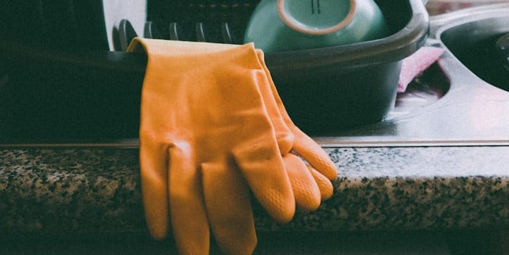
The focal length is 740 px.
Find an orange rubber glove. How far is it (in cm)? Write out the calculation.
Pixel: (300, 141)
Endpoints: (256, 50), (329, 197)
Size in the image = sqrt((329 - 256)^2 + (197 - 50)^2) = 164 px
Physical size: about 15.6 cm
Distance from the camera = focal length * physical size / size in the image = 740 * 15.6 / 164 = 70.4 cm
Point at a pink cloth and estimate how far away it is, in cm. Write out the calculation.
Pixel: (417, 65)
Endpoints: (398, 83), (435, 47)
Size in the image = sqrt((435 - 398)^2 + (83 - 47)^2) = 52 px
Physical size: about 7.2 cm
Distance from the camera = focal length * physical size / size in the image = 740 * 7.2 / 52 = 102.5 cm
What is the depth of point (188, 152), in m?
0.68
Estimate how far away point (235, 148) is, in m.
0.67
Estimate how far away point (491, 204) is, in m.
0.70
